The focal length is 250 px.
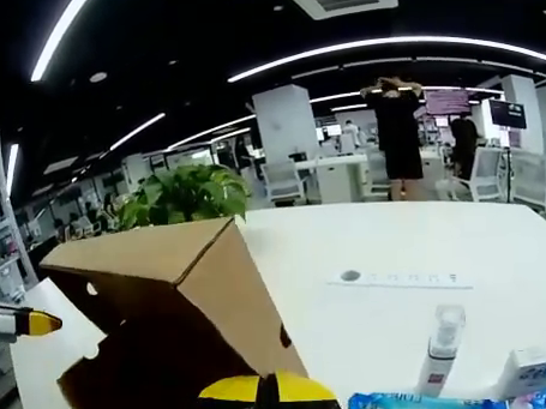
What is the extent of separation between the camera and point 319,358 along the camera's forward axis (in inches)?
11.37

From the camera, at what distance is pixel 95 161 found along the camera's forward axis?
515.4cm

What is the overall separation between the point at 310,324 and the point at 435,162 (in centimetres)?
296.1

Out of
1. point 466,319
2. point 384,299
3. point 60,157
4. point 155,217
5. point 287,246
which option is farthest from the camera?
point 60,157

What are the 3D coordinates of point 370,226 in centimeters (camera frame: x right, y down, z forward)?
(29.6, 5.8, 73.5)

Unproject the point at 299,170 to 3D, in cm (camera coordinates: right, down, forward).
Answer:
(36.6, -47.4, 352.2)

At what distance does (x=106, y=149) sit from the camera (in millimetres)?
5167

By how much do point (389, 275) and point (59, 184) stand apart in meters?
6.81

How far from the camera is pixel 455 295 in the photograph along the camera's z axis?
1.095 ft

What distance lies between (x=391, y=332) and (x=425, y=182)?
2.67 meters

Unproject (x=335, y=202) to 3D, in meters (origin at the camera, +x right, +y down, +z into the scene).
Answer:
(0.792, -0.044, 3.182)

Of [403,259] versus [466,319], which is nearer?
[466,319]

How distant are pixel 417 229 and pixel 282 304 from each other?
0.45 m

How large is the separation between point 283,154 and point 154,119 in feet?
9.85

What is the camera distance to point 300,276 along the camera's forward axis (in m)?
0.53

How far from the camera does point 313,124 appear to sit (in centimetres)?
556.1

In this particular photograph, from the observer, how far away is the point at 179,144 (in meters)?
5.72

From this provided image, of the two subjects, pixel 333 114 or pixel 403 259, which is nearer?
pixel 403 259

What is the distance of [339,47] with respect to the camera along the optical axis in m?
3.42

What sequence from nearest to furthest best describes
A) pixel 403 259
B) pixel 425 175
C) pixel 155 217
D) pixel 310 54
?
1. pixel 403 259
2. pixel 155 217
3. pixel 425 175
4. pixel 310 54

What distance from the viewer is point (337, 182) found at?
3135mm

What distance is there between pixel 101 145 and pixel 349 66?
5.80 metres

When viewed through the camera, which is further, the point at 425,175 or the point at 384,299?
the point at 425,175
